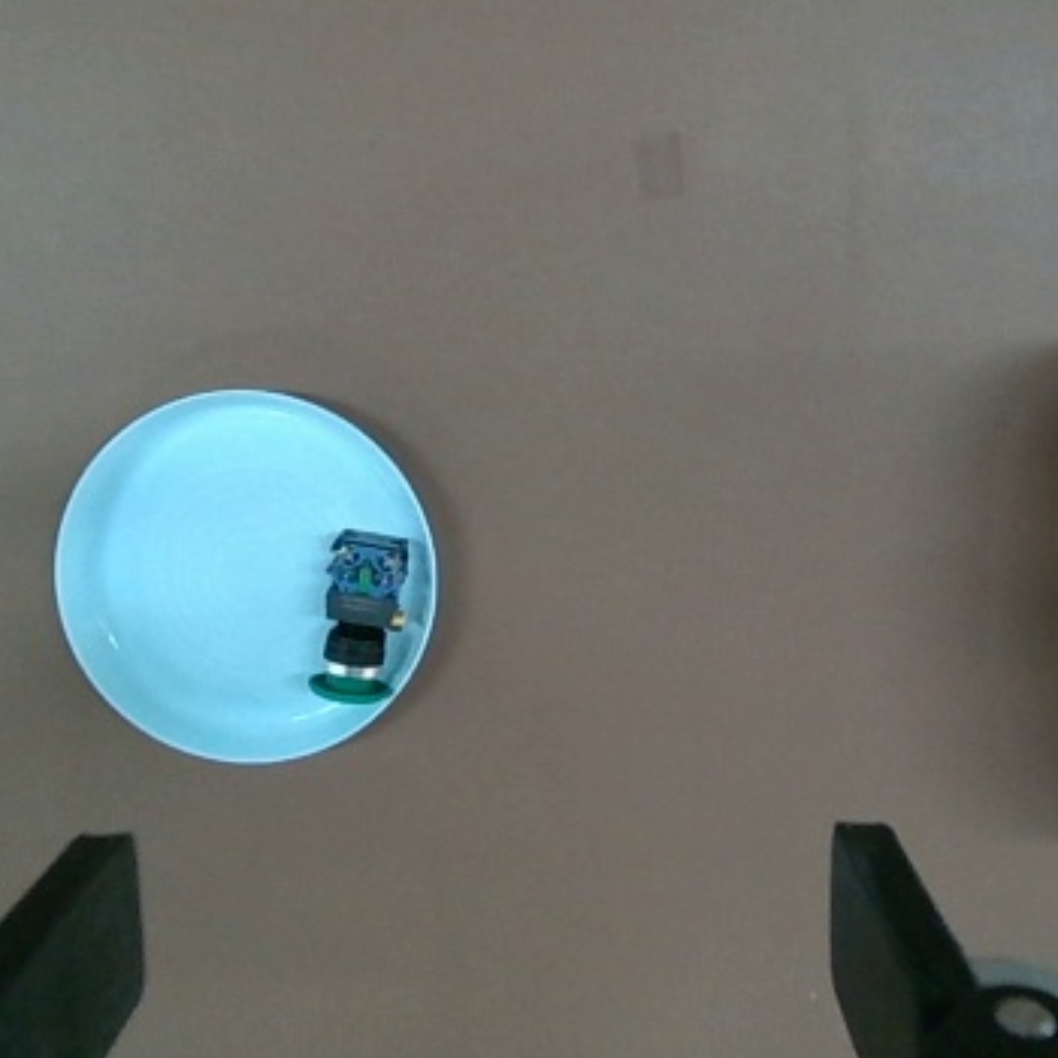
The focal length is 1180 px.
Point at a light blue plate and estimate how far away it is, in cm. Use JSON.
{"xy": [204, 521], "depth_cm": 57.7}
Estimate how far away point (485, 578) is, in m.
0.582
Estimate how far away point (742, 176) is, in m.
0.562
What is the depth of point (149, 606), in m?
0.581
